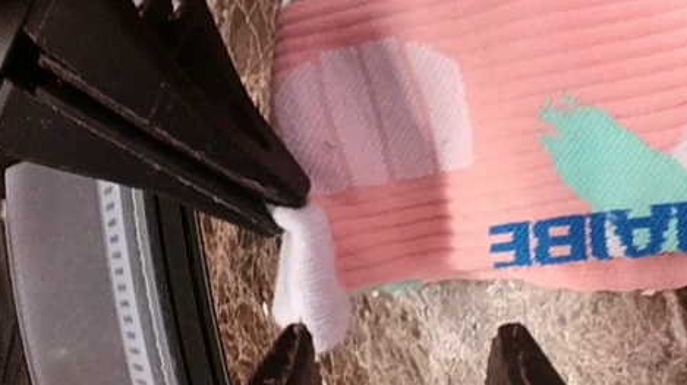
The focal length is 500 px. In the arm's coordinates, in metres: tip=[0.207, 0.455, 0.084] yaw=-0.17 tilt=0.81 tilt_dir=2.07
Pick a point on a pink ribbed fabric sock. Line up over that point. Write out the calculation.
Pink ribbed fabric sock: at (629, 103)
Spot straight below the gripper: (543, 280)
Gap right in the image ≈ 0.027 m
Gap up in the image ≈ 0.047 m
Image right, in the arm's axes = (cos(yaw), sin(yaw)) = (cos(-0.17), sin(-0.17)) = (0.986, -0.169)
Image up, in the arm's axes = (-sin(yaw), cos(yaw)) = (0.169, 0.986)
Move = gap right × image right + gap up × image up = 0.027 × (0.986, -0.169) + 0.047 × (0.169, 0.986) = (0.035, 0.042) m
Goal = tip + move = (0.207, 0.455) + (0.035, 0.042) = (0.242, 0.497) m
Length of the move = √(0.035² + 0.042²) = 0.055 m
Already lined up (within 0.02 m)? 0.055 ≥ 0.02, so no
